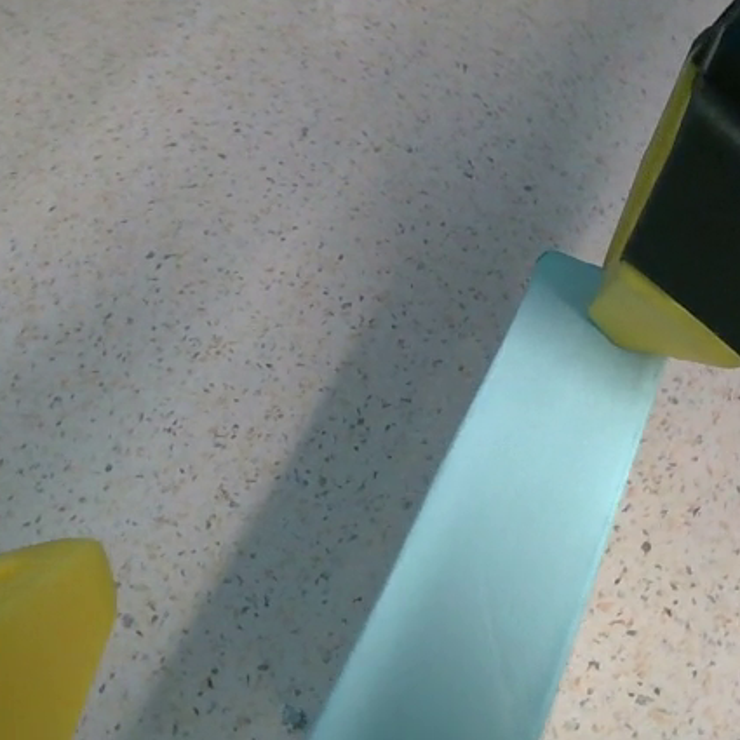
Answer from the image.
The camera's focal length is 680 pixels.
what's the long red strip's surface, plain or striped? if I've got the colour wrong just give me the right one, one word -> Blue
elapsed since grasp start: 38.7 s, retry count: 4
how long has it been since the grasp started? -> 38.7 s
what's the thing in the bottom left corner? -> a yellow gripper fingertip
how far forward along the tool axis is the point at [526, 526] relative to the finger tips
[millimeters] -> 52 millimeters
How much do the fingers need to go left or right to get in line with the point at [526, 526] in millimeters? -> 23 millimeters right
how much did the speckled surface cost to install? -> Can't tell the cost from a photo.
